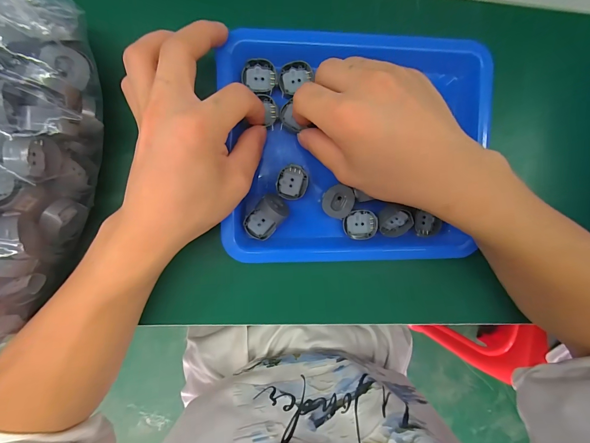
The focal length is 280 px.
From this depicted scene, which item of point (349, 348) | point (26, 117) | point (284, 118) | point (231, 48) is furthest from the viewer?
point (349, 348)

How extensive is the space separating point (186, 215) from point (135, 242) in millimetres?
36

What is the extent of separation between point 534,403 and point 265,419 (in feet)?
0.715

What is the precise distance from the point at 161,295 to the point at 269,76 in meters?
0.201

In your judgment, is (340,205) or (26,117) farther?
(340,205)

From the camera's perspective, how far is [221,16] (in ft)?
0.930

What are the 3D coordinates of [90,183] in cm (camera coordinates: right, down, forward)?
(-15.2, -2.8, 20.9)

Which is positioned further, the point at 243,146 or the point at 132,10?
the point at 132,10

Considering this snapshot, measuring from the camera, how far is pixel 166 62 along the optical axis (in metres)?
0.167

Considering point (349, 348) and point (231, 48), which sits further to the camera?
point (349, 348)

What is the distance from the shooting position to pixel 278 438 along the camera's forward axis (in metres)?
0.233

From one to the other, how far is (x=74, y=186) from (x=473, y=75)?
1.034ft

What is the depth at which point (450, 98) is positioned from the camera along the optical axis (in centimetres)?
24.6

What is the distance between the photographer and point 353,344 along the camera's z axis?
13.80 inches

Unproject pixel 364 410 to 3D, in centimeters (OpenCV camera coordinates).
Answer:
(6.1, 16.4, 24.4)

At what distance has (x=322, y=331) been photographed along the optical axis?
354mm

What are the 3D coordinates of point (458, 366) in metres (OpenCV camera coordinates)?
(0.606, 0.535, 1.041)

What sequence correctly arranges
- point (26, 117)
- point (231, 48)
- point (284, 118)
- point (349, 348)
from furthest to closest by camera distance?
point (349, 348) > point (284, 118) > point (231, 48) > point (26, 117)

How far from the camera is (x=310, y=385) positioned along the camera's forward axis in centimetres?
28.2

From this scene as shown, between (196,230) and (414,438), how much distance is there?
0.218 metres

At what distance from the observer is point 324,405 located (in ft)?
0.860

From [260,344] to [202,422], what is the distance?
120 mm

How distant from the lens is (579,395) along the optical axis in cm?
19.4
